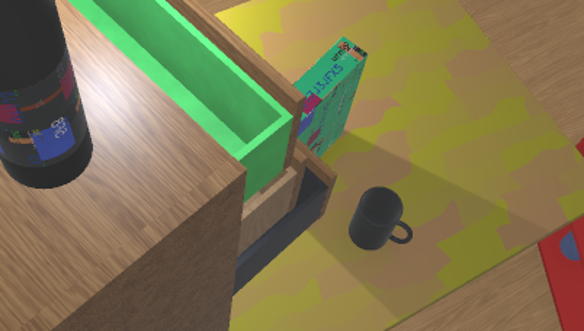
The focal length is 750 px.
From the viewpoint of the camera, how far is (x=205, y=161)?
0.674 metres

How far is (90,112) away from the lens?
0.685 metres

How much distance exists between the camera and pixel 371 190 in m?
1.335

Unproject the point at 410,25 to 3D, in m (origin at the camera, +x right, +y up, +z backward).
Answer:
(0.265, 0.313, -1.663)

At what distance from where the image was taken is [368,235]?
4.402ft

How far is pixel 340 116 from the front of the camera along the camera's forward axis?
1.403 m

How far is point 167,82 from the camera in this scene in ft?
2.966

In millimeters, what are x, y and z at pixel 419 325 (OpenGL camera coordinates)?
(362, -456, -2096)

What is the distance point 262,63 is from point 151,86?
11.6cm

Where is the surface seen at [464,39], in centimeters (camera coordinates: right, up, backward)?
(38.6, 28.1, -166.1)

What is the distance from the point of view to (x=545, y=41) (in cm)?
264.0

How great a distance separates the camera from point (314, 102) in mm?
1215

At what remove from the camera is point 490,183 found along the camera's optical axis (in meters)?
1.494
